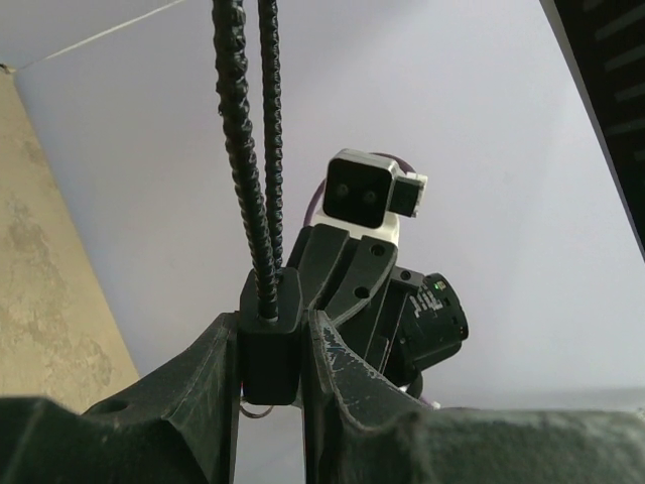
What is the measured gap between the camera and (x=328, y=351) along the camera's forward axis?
0.10m

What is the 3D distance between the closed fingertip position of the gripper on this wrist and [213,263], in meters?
0.65

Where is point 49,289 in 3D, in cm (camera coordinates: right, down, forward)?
(-38.2, 6.7, 58.0)

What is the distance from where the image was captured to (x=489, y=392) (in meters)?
0.81

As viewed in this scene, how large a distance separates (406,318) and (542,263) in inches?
23.59

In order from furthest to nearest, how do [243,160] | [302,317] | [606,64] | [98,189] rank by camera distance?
[606,64], [98,189], [302,317], [243,160]

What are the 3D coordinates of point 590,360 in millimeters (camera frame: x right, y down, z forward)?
(491, 218, 817)

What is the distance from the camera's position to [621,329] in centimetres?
81.7

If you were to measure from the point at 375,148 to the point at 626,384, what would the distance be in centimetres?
63.5

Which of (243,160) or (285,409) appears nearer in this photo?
(243,160)

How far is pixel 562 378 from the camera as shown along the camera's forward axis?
2.677 ft

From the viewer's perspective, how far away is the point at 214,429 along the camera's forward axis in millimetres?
91

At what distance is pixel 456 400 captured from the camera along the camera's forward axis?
0.81 meters

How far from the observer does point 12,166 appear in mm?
608

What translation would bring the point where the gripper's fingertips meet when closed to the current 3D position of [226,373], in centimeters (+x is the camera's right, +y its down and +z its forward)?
(-0.7, 0.6, -4.3)

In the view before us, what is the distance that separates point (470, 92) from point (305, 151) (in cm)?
31.3

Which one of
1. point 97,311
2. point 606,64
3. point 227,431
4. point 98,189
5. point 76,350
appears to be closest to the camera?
point 227,431

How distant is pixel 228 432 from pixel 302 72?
75.5cm

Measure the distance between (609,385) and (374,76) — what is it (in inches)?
28.03

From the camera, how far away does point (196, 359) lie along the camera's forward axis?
0.315 feet

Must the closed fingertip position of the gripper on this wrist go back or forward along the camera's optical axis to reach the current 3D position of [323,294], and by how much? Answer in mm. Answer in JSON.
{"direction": "forward", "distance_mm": 77}

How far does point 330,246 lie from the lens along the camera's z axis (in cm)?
24.8

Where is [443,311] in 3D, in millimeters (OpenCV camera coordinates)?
(87, 50, 317)

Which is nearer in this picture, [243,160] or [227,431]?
[243,160]

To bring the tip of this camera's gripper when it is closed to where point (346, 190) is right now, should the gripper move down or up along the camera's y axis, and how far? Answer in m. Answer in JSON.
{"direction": "up", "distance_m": 0.059}

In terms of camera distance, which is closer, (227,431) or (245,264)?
(227,431)
